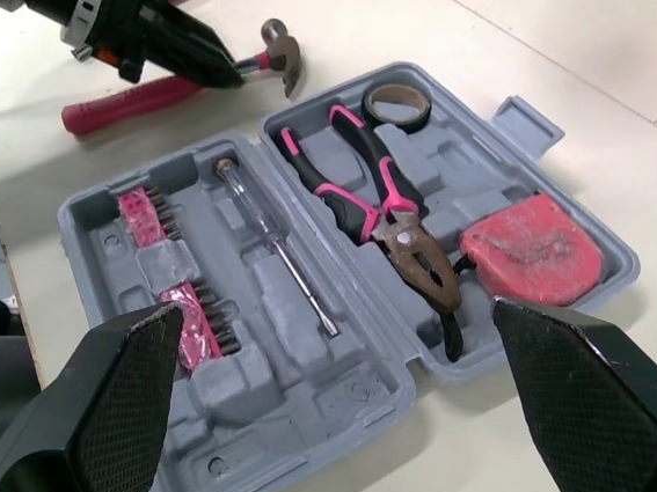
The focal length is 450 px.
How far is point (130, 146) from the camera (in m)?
0.32
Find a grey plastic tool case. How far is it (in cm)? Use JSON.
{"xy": [276, 410], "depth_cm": 20.7}
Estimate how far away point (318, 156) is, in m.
0.28
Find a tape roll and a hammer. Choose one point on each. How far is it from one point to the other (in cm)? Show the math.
Tape roll: at (394, 93), depth ≈ 30.1 cm
Hammer: at (82, 118), depth ≈ 31.8 cm
Gap across the image ≈ 21.7 cm
Depth gap = 31.8 − 30.1 = 1.7 cm
Straight-line distance = √(gap across the image² + depth gap²) = √(21.7² + 1.7²) = 21.8 cm
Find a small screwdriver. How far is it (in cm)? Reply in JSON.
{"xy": [226, 168], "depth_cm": 27.4}
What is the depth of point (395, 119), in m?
0.29
